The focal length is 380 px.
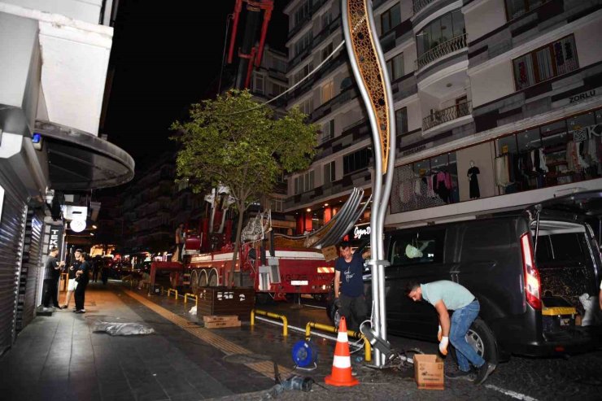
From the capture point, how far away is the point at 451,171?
759 inches

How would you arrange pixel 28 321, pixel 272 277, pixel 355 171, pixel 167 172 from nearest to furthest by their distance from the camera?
1. pixel 28 321
2. pixel 272 277
3. pixel 355 171
4. pixel 167 172

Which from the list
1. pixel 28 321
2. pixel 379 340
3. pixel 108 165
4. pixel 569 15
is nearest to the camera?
pixel 379 340

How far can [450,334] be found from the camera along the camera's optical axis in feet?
16.1

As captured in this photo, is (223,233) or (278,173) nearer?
(278,173)

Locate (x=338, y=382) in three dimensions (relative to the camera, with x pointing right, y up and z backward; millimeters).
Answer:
(462, -2227, -4660)

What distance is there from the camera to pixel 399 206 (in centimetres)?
2117

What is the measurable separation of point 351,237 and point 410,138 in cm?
675

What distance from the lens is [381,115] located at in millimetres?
6074

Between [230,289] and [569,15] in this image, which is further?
[569,15]

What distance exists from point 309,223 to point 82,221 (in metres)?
18.0

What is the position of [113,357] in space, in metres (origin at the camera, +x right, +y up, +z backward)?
(-2.95, -2.47, -6.00)

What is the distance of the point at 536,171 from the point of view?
1503 cm

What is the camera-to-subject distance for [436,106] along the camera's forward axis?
2048 centimetres

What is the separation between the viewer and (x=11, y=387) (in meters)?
4.49

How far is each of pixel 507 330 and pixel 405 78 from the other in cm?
1921

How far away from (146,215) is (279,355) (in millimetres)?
70153

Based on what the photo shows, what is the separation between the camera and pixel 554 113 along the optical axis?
1479 centimetres

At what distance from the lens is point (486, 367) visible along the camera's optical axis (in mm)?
4734

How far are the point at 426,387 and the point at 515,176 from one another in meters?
13.9

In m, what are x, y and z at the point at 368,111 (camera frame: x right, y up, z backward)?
(1.05, 1.40, -5.95)

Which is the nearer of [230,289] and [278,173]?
[230,289]

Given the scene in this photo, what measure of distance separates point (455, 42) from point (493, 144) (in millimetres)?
5654
